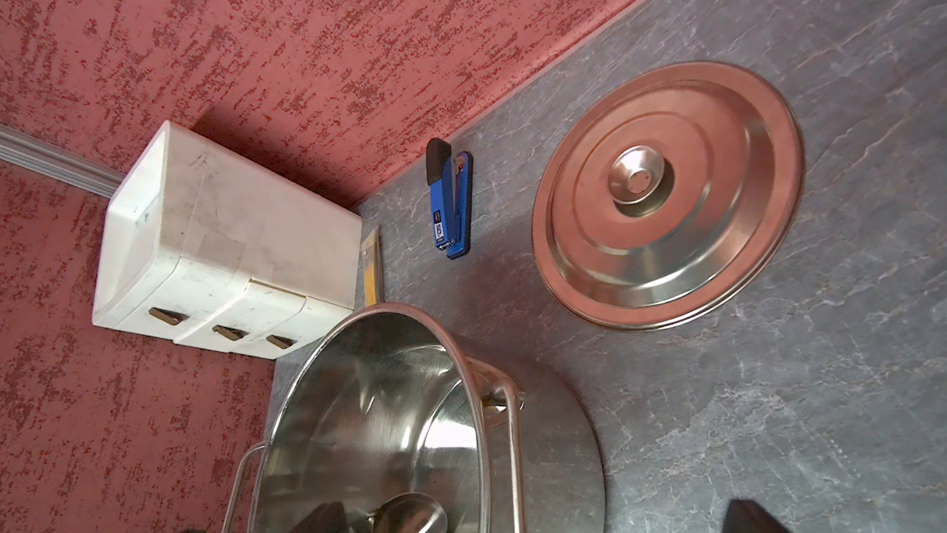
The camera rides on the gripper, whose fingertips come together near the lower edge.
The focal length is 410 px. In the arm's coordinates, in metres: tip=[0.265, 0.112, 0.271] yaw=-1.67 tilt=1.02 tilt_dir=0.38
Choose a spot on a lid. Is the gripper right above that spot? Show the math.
Lid: at (667, 195)
Where the gripper would land: (751, 494)
Offset right in the image ≈ -0.023 m
Offset up in the image ≈ 0.230 m
Image right, in the arm's axes = (cos(yaw), sin(yaw)) = (cos(-1.67), sin(-1.67)) = (-0.099, -0.995)
Image up, in the arm's axes = (-sin(yaw), cos(yaw)) = (0.995, -0.099)
Move = offset right · image right + offset up · image up = -0.023 · (-0.099, -0.995) + 0.230 · (0.995, -0.099) = (0.231, 0.000) m
Target = tip + move = (0.265, 0.112) + (0.231, 0.000) = (0.496, 0.112) m
Length of the move = √(0.231² + 0.000²) = 0.231 m
Lined up (within 0.02 m)? 0.231 ≥ 0.02, so no
